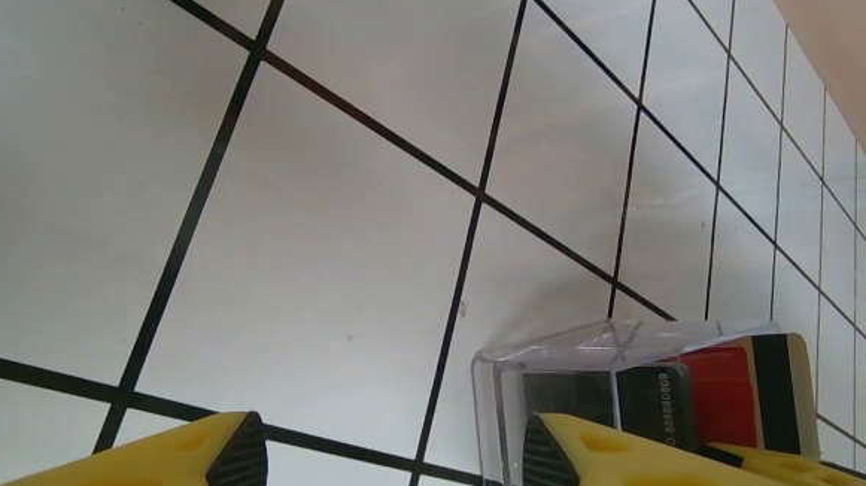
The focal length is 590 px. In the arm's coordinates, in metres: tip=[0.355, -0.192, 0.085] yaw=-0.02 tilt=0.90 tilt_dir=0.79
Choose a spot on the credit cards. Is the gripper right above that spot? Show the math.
Credit cards: at (716, 386)
Where the gripper would land: (198, 389)
Gap right in the picture ~ 0.183 m
Gap up in the picture ~ -0.009 m
Picture right, in the arm's axes = (cos(yaw), sin(yaw)) = (cos(-0.02), sin(-0.02)) = (1.000, -0.020)
Picture up, in the arm's axes = (-sin(yaw), cos(yaw)) = (0.020, 1.000)
Move = gap right * picture right + gap up * picture up = 0.183 * (1.000, -0.020) + (-0.009) * (0.020, 1.000) = (0.183, -0.013) m
Target = tip + move = (0.355, -0.192) + (0.183, -0.013) = (0.538, -0.205) m
Length of the move = sqrt(0.183**2 + (-0.013)**2) = 0.183 m
Lined up (within 0.02 m)? 0.183 >= 0.02, so no
